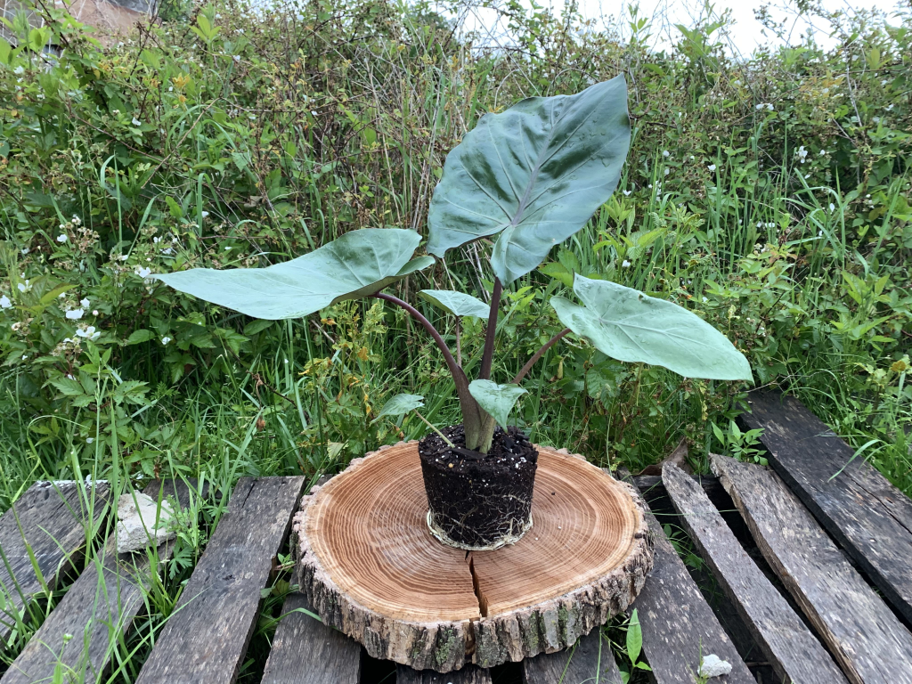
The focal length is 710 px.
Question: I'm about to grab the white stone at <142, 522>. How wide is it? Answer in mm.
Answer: 70 millimetres.

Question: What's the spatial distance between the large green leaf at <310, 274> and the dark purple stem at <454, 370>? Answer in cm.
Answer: 17 centimetres.

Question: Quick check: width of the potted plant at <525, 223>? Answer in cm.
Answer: 47 centimetres.

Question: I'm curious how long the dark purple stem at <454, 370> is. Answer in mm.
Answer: 185 millimetres.

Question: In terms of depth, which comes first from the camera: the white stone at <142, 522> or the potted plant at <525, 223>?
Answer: The potted plant.

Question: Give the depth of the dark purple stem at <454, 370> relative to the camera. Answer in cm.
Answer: 73 centimetres.

